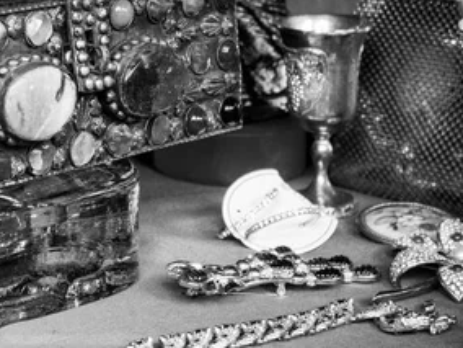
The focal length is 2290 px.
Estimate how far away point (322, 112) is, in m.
1.25
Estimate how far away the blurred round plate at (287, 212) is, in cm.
121.1
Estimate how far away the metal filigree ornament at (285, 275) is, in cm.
115.1
